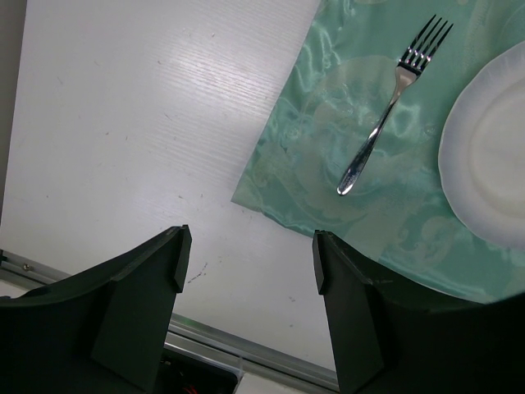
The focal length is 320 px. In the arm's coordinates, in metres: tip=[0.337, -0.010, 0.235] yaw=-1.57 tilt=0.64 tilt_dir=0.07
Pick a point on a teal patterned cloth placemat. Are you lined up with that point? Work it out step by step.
Teal patterned cloth placemat: pixel (396, 217)
Where the gripper would land if lowered straight down: (268, 167)
Gap right in the image ≈ 0.145 m
Gap up in the image ≈ -0.054 m
Image right, in the arm's axes = (cos(yaw), sin(yaw)) = (cos(-1.57), sin(-1.57)) = (0.001, -1.000)
Image up, in the arm's axes = (-sin(yaw), cos(yaw)) = (1.000, 0.001)
Move = gap right × image right + gap up × image up = 0.145 × (0.001, -1.000) + (-0.054) × (1.000, 0.001) = (-0.054, -0.145) m
Target = tip + move = (0.337, -0.010) + (-0.054, -0.145) = (0.283, -0.155) m
Distance to move = √((-0.054)² + (-0.145)²) = 0.155 m
Lined up (within 0.02 m)? 0.155 ≥ 0.02, so no
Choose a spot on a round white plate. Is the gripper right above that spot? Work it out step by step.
Round white plate: pixel (481, 149)
Where the gripper would land if lowered straight down: (268, 167)
Gap right in the image ≈ 0.223 m
Gap up in the image ≈ 0.024 m
Image right, in the arm's axes = (cos(yaw), sin(yaw)) = (cos(-1.57), sin(-1.57)) = (0.001, -1.000)
Image up, in the arm's axes = (-sin(yaw), cos(yaw)) = (1.000, 0.001)
Move = gap right × image right + gap up × image up = 0.223 × (0.001, -1.000) + 0.024 × (1.000, 0.001) = (0.024, -0.223) m
Target = tip + move = (0.337, -0.010) + (0.024, -0.223) = (0.361, -0.233) m
Distance to move = √(0.024² + (-0.223)²) = 0.224 m
Lined up (within 0.02 m)? 0.224 ≥ 0.02, so no
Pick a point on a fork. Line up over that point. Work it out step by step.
Fork: pixel (416, 57)
Where the gripper would land if lowered straight down: (268, 167)
Gap right in the image ≈ 0.146 m
Gap up in the image ≈ 0.113 m
Image right, in the arm's axes = (cos(yaw), sin(yaw)) = (cos(-1.57), sin(-1.57)) = (0.001, -1.000)
Image up, in the arm's axes = (-sin(yaw), cos(yaw)) = (1.000, 0.001)
Move = gap right × image right + gap up × image up = 0.146 × (0.001, -1.000) + 0.113 × (1.000, 0.001) = (0.113, -0.146) m
Target = tip + move = (0.337, -0.010) + (0.113, -0.146) = (0.450, -0.156) m
Distance to move = √(0.113² + (-0.146)²) = 0.185 m
Lined up before the move (within 0.02 m)? 0.185 ≥ 0.02, so no
